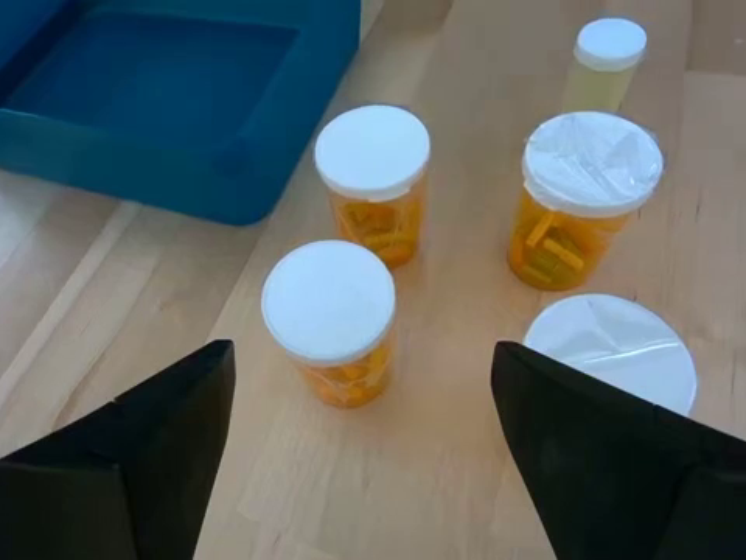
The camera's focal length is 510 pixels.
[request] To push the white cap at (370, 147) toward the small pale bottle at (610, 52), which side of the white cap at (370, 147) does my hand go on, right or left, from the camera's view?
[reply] left
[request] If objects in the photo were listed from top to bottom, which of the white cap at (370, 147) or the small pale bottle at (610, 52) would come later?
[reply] the white cap
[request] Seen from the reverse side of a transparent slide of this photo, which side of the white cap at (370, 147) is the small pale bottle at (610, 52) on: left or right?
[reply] left
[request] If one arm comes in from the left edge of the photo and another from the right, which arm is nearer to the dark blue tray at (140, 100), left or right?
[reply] left
